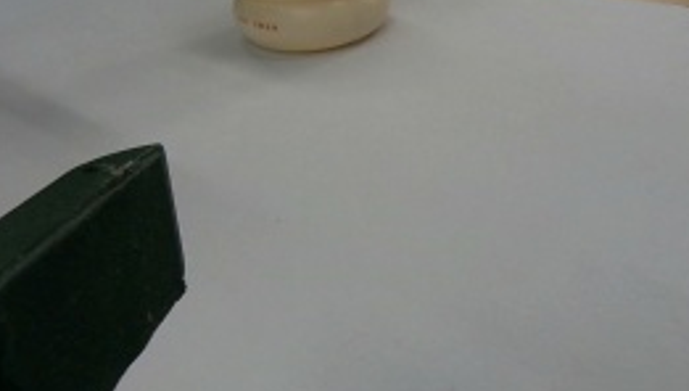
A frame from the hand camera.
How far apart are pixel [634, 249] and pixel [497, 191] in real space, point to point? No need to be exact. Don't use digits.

Six centimetres.

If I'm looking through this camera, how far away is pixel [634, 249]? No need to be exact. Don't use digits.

Nineteen centimetres.

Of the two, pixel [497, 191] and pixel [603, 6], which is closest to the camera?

Pixel [497, 191].

